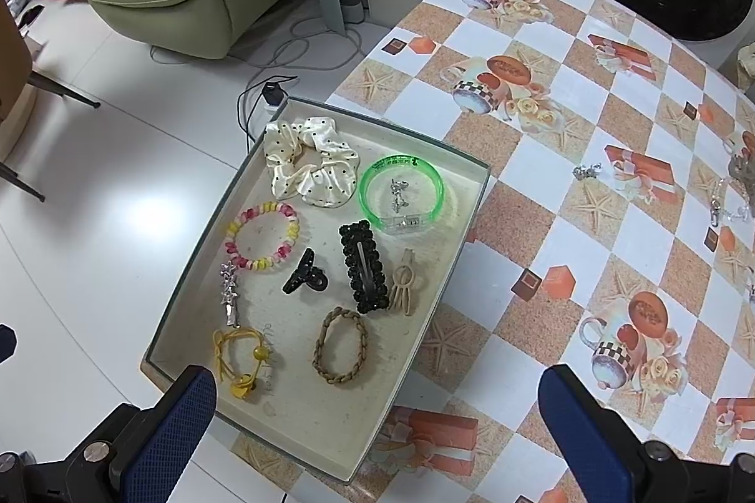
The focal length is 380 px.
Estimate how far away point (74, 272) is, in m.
1.004
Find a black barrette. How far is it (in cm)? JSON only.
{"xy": [363, 263], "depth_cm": 32.8}
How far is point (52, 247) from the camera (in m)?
1.041
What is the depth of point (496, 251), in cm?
33.4
